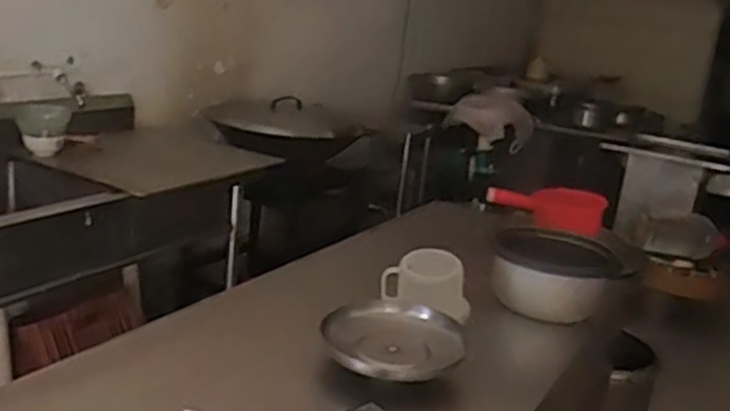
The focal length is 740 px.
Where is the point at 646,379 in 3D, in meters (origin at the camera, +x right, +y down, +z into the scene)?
(0.783, 0.485, 2.062)

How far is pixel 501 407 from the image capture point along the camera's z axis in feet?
3.467

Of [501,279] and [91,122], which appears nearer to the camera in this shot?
[501,279]

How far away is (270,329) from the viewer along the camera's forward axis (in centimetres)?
114.8

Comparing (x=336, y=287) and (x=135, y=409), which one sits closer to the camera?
(x=135, y=409)

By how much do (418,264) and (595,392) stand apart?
30.03 inches

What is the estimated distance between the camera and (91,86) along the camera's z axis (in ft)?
8.159

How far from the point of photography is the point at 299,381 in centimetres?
105.7

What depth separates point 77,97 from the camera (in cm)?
232.8

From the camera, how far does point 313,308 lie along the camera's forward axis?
1223 millimetres

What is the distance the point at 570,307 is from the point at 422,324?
36.1 cm

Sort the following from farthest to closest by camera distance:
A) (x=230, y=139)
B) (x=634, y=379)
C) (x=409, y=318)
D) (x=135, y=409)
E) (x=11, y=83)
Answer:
(x=230, y=139) > (x=11, y=83) > (x=634, y=379) > (x=409, y=318) > (x=135, y=409)

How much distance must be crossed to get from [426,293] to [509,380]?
0.250 metres

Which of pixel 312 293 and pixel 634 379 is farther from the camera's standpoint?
pixel 634 379

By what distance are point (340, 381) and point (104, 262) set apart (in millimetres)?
1022

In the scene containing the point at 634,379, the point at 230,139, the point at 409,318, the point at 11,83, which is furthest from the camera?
the point at 230,139

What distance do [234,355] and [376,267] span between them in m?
0.395

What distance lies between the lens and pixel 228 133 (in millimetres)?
2824

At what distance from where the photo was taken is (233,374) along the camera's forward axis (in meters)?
1.028

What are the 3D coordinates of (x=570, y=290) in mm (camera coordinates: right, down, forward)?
(384, 159, 1387)

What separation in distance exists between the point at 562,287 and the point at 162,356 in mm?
739

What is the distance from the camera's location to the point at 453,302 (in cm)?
132.5

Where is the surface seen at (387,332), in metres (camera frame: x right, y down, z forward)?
(0.036, 0.203, 1.186)
